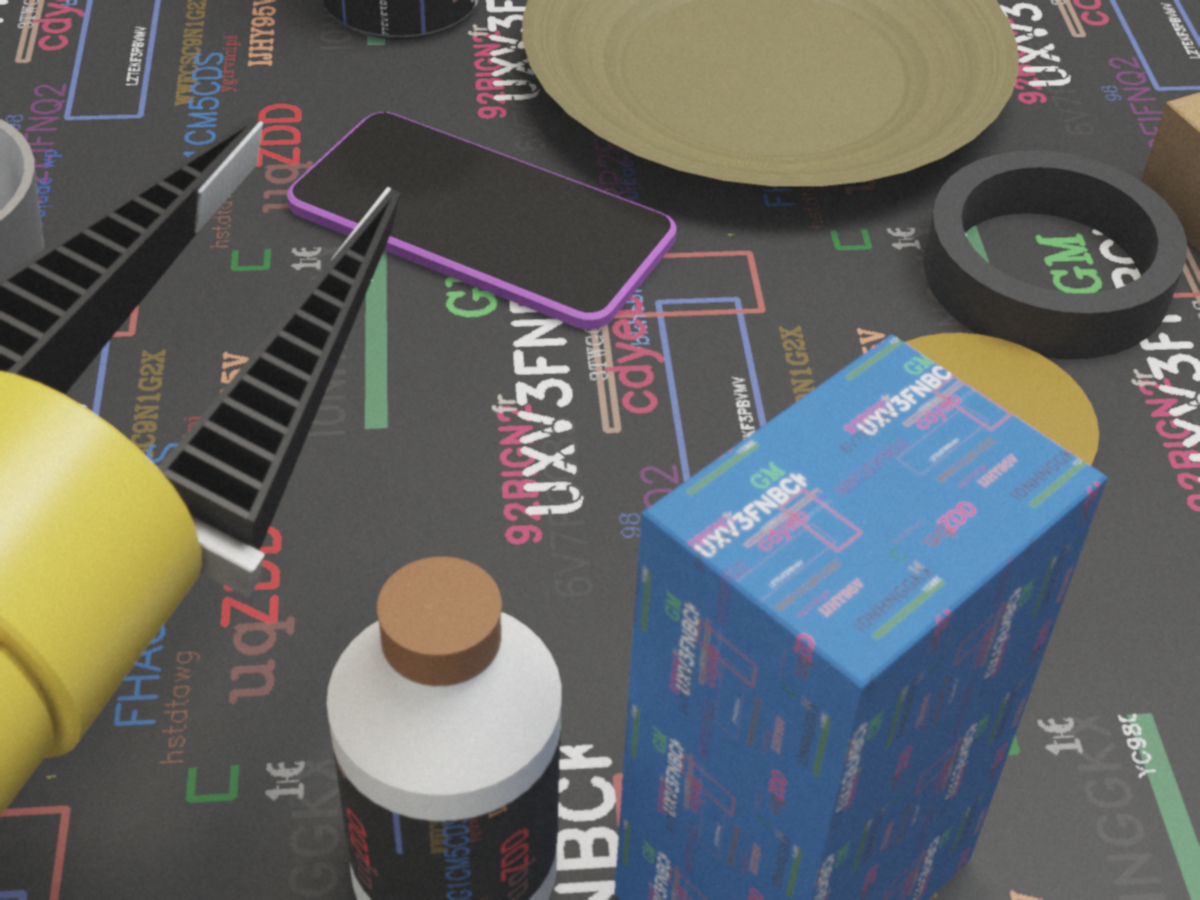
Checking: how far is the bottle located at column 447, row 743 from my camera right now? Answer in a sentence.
The estimated depth of the bottle located at column 447, row 743 from the camera is 430 millimetres.

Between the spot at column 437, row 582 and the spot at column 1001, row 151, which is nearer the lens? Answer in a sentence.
Of the spot at column 1001, row 151 and the spot at column 437, row 582, the camera is closer to the spot at column 437, row 582.

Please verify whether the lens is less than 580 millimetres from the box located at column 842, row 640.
yes

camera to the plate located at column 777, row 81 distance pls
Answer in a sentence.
The plate located at column 777, row 81 sits 779 millimetres from the camera.

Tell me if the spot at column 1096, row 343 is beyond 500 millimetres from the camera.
yes

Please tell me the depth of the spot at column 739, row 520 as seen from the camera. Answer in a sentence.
The spot at column 739, row 520 appears at a camera distance of 383 millimetres.

